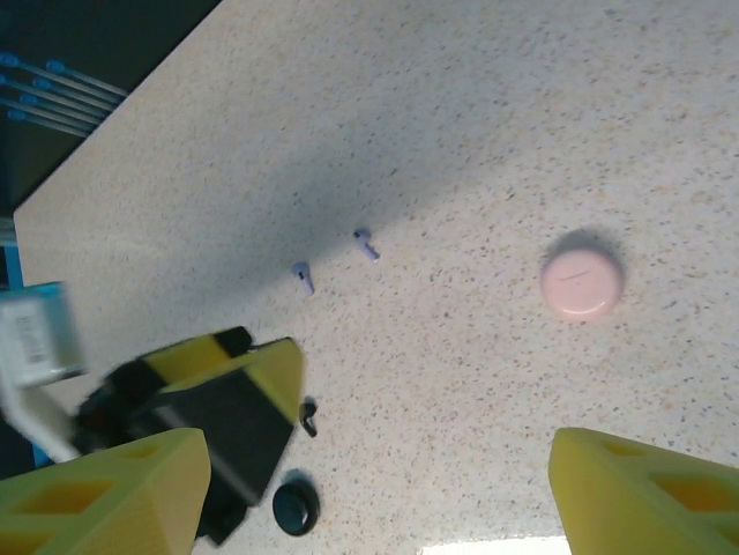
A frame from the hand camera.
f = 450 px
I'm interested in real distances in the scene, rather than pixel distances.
dist point (721, 508) to point (509, 241): 28 cm
viewer distance to point (367, 259): 40 cm
point (721, 508) z distance from camera: 7 cm
d_depth(point (713, 459), point (57, 489)): 20 cm
which farther point (213, 175) vs point (509, 241): point (213, 175)
